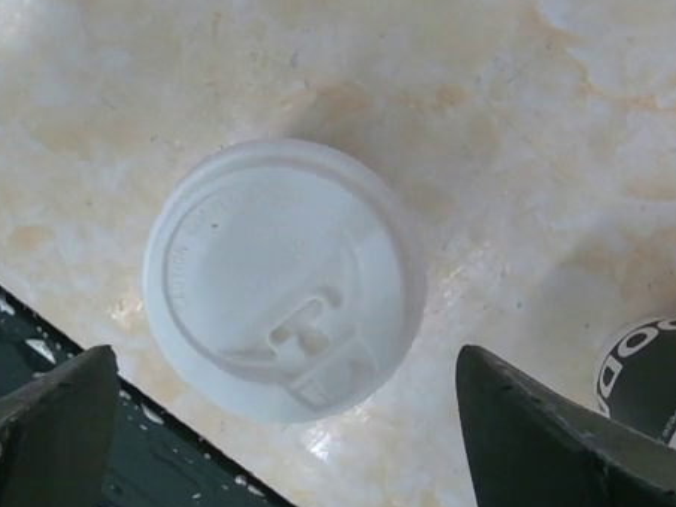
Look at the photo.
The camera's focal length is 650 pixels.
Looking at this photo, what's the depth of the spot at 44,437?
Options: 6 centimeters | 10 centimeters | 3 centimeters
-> 10 centimeters
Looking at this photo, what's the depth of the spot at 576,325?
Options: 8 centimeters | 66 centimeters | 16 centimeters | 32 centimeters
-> 32 centimeters
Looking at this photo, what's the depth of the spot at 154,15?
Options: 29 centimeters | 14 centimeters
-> 29 centimeters
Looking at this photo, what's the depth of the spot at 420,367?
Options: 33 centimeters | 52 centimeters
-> 33 centimeters
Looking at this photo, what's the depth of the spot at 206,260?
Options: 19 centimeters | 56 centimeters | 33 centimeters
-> 19 centimeters
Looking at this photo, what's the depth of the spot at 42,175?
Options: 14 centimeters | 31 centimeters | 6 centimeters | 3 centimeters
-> 31 centimeters
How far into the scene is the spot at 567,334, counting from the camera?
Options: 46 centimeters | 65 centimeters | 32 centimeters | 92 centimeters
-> 32 centimeters
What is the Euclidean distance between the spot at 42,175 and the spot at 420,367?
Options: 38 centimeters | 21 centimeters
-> 21 centimeters
